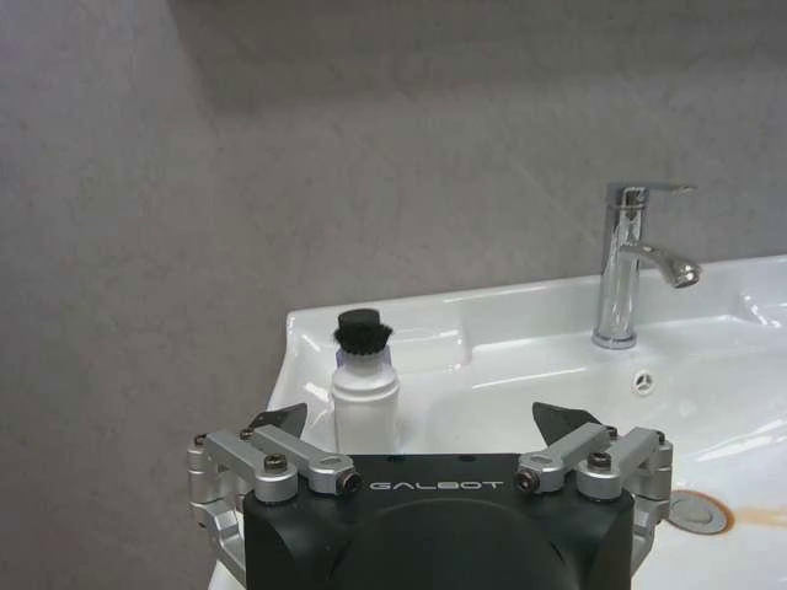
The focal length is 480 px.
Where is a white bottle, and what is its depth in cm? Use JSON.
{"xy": [364, 387], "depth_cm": 25.8}
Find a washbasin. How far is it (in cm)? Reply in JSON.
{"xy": [476, 355], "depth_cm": 58.4}
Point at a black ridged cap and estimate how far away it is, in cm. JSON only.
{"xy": [362, 334], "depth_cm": 26.3}
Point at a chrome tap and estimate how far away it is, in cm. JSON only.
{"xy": [627, 197], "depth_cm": 51.1}
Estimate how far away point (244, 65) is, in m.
0.522
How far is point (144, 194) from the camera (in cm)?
54.9
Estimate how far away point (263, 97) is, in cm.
53.3
